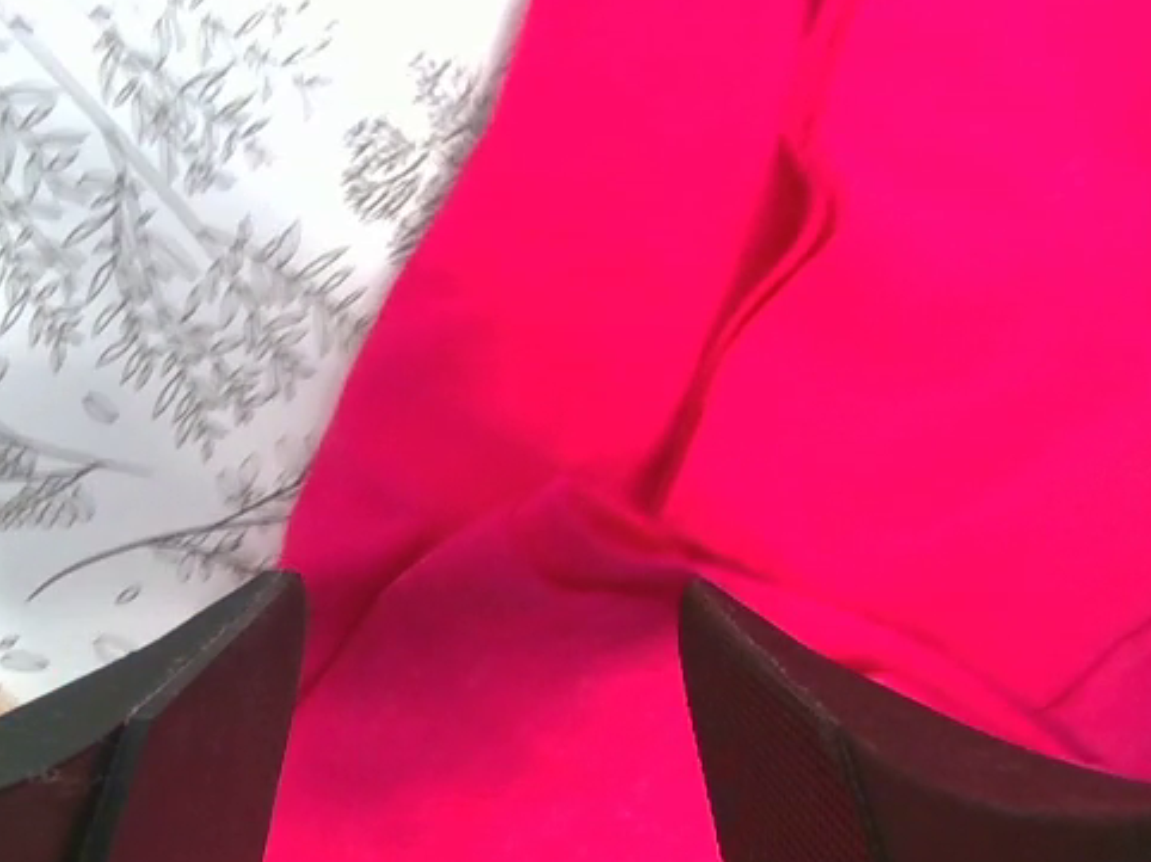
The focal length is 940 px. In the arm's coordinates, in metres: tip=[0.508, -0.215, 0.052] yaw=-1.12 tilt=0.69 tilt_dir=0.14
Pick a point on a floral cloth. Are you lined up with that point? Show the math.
Floral cloth: pixel (99, 173)
Where the gripper would land, going straight down: (461, 568)
Error right in the picture ~ -0.057 m
Error up in the picture ~ 0.066 m
Picture right, in the arm's axes = (cos(yaw), sin(yaw)) = (cos(-1.12), sin(-1.12)) = (0.436, -0.900)
Picture up, in the arm's axes = (-sin(yaw), cos(yaw)) = (0.900, 0.436)
Move = error right * picture right + error up * picture up = -0.057 * (0.436, -0.900) + 0.066 * (0.900, 0.436) = (0.035, 0.080) m
Target = tip + move = (0.508, -0.215) + (0.035, 0.080) = (0.543, -0.135) m
Length of the move = sqrt(0.035**2 + 0.080**2) = 0.087 m
Lined up (within 0.02 m)? 0.087 >= 0.02, so no
